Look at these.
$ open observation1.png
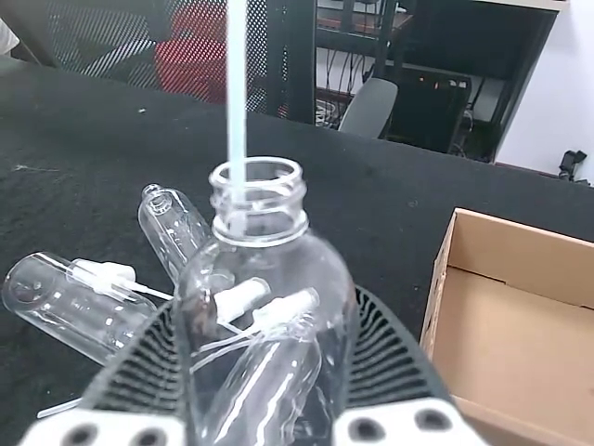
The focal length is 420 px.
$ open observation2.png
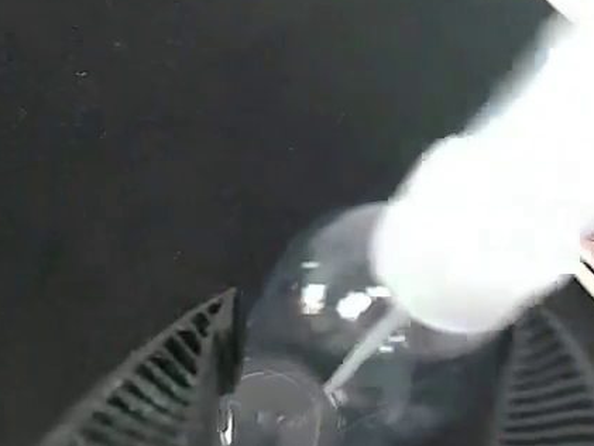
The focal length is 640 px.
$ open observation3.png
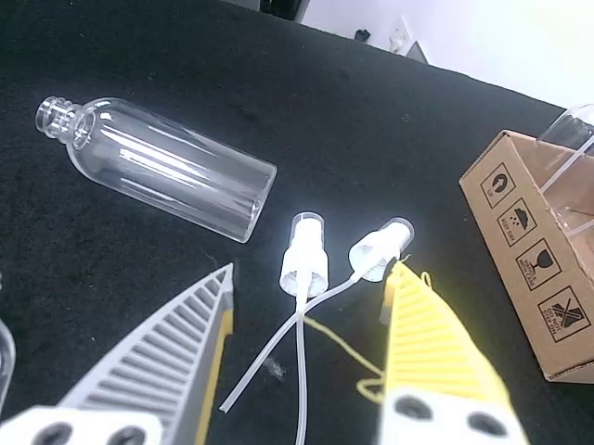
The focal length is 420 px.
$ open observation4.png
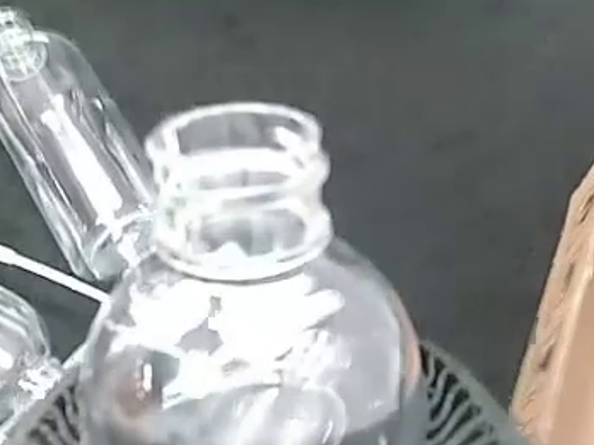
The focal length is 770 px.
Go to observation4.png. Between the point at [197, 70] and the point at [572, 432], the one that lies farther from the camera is the point at [197, 70].
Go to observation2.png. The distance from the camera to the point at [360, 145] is 23.2 cm.
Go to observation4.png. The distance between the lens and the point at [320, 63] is 36.7 cm.
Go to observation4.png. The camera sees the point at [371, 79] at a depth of 36.5 cm.
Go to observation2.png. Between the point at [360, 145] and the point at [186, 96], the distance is 6.3 cm.
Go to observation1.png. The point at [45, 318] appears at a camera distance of 26.1 cm.
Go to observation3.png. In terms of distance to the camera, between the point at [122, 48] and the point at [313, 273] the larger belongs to the point at [122, 48].
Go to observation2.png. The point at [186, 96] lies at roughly 21.9 cm from the camera.
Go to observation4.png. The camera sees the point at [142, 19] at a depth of 37.0 cm.
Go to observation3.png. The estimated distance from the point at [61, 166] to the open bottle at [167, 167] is 6.3 cm.
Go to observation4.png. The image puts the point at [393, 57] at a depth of 37.3 cm.
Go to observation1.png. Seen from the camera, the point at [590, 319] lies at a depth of 31.4 cm.
